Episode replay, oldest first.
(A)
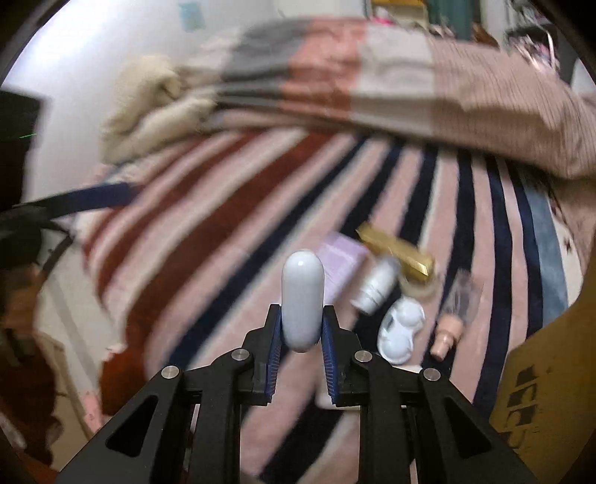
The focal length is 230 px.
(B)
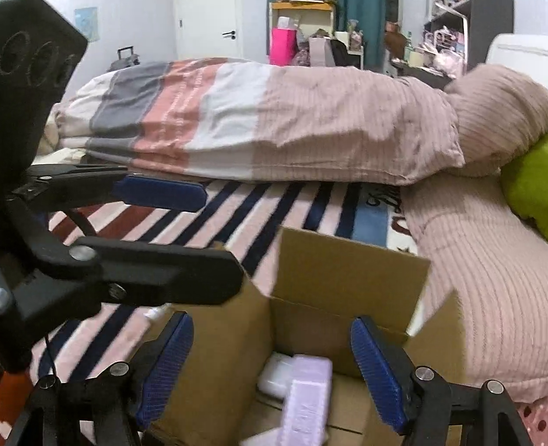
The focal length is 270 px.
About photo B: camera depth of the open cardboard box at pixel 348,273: 0.214 meters
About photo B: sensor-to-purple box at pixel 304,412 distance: 0.201 meters
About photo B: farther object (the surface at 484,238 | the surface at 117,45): the surface at 117,45
